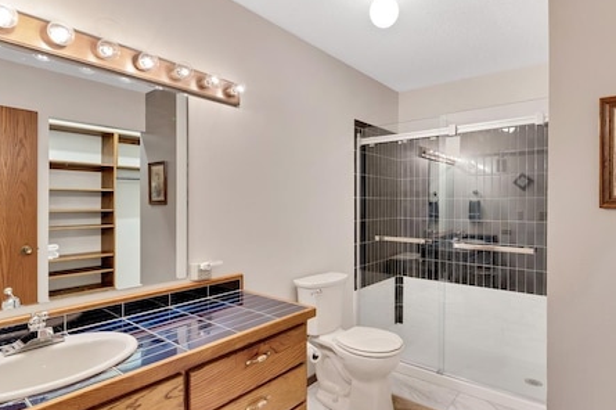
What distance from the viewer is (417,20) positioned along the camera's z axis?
7.77 feet

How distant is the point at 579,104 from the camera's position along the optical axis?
5.05ft

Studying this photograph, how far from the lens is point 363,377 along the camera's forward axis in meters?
2.38

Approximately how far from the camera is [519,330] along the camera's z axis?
111 inches

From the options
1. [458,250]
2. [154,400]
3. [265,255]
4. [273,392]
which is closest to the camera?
[154,400]

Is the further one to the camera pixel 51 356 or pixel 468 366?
pixel 468 366

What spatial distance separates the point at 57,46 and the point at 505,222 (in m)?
2.90

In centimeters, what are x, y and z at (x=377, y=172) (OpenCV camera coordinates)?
(60, -28, 342)

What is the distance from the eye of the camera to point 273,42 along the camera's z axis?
2.51 m

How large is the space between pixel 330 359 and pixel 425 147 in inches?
68.4

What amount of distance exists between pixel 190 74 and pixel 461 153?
6.71 ft

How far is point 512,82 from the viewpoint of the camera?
3.10 m

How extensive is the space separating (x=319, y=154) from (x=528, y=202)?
1.57 metres

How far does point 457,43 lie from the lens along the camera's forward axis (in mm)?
2665

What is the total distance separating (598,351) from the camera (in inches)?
60.1

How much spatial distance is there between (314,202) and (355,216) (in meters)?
0.56

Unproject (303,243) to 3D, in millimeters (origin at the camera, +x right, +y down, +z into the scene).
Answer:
(-17, 252, 2782)

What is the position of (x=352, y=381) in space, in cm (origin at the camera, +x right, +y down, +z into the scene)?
(28, 105, 247)

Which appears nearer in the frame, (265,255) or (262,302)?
(262,302)

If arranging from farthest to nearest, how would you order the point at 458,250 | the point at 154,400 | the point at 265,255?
the point at 458,250 > the point at 265,255 > the point at 154,400

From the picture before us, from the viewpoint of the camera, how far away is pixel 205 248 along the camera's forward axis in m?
2.19

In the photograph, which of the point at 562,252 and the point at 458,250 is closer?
the point at 562,252

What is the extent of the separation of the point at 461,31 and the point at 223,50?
148cm
